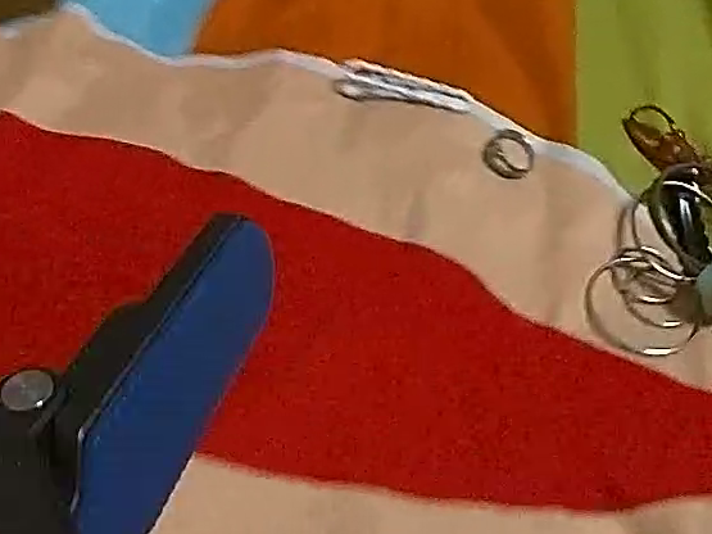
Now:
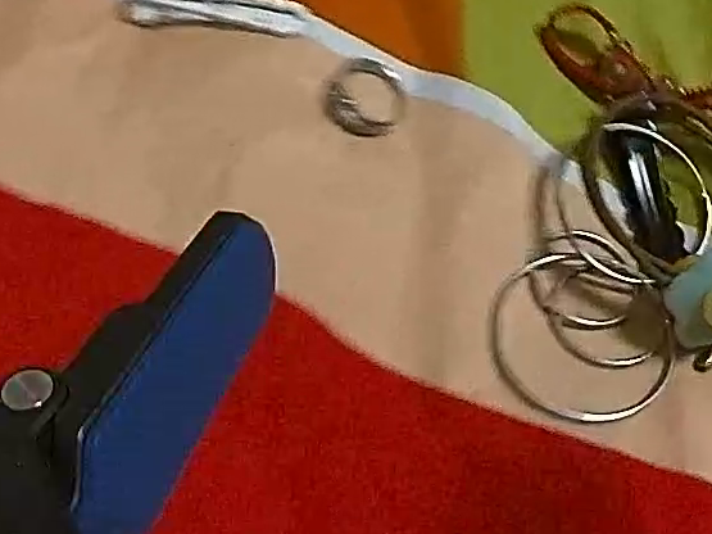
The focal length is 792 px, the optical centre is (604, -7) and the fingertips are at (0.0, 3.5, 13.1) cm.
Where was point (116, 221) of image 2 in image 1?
[346, 218]
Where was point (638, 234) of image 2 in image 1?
[682, 250]
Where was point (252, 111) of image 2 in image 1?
[435, 157]
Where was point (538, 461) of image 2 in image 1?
[611, 373]
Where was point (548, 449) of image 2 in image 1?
[618, 367]
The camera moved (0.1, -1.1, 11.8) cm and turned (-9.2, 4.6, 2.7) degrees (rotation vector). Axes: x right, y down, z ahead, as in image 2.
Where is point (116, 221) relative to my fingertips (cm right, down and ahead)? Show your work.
Match in image 1: (346, 218)
Lens distortion: too large to triangulate
Estimated depth ≈ 15.7 cm
Right of the camera ≈ -11.7 cm
Down from the camera ≈ 5.4 cm
From the fingertips = (right, down, depth) − fingertips = (-11.7, 5.4, 15.7) − (0.0, 3.5, 13.1) = (-11.7, 1.9, 2.6) cm
Would closing now pinch that exact spot? no
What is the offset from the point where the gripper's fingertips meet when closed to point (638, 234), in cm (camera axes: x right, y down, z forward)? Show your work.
Match in image 1: (682, 250)
Lens distortion: small
Without the rotation = (682, 250) rotated by (9.2, -4.6, -2.7) degrees = (625, 112)
Parallax in y = 112 − 234 = -122 px
Pixels from centre = 112 − (-7) = 119 px
Depth = (focal length × move down − pixels from centre × move ahead) / parallax = (792 × (-1.1) − 119 × 11.8) / (-122) = (-871.2 − 1404.2) / (-122) = -2275.4 / (-122) = 18.7 cm
Right of the camera = (x − centre x) × depth / focal length = (638 − 604) × 18.7 / 792 = 0.8 cm
Down from the camera = (y − centre y) × depth / focal length = (234 − (-7)) × 18.7 / 792 = 5.7 cm
From the fingertips = (right, down, depth) − fingertips = (0.8, 5.7, 18.7) − (0.0, 3.5, 13.1) = (0.8, 2.2, 5.6) cm
Would closing now pinch that exact spot? no
